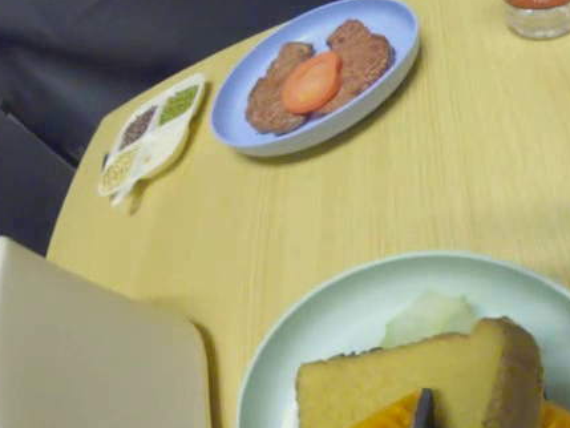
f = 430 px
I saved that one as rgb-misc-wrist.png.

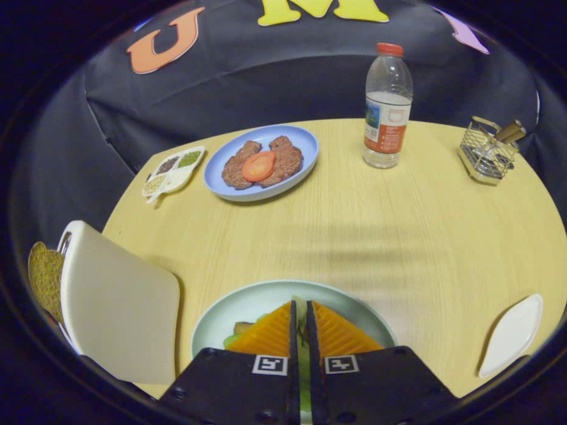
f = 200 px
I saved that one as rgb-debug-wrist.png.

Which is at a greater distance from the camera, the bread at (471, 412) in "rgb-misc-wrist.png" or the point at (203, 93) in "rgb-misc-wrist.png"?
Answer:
point at (203, 93) in "rgb-misc-wrist.png"
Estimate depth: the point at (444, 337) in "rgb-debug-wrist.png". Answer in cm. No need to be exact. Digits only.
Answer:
11
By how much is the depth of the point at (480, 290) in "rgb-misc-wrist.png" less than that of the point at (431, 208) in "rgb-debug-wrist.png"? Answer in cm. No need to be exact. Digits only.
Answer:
4
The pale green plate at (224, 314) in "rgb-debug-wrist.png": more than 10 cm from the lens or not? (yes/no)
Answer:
Yes.
